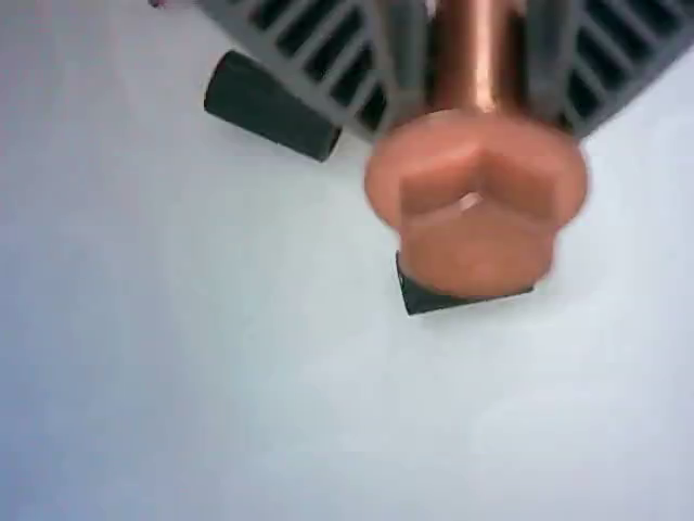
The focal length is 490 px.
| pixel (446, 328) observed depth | 292mm |
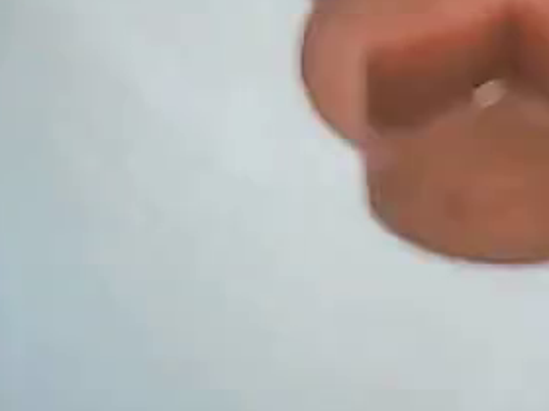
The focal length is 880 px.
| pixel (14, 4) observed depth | 171mm |
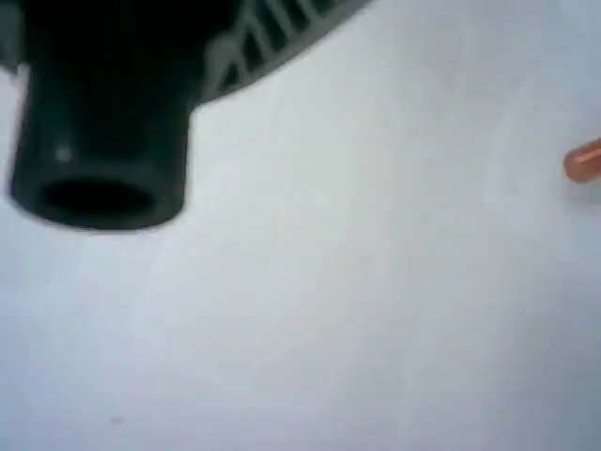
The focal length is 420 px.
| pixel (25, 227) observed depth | 236mm |
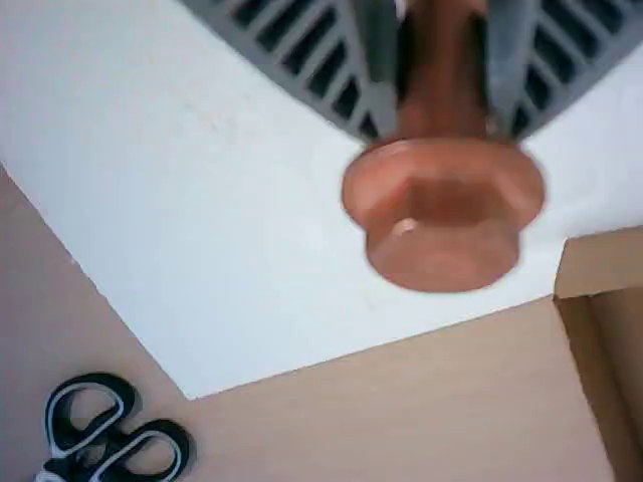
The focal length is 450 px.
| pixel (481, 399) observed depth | 313mm |
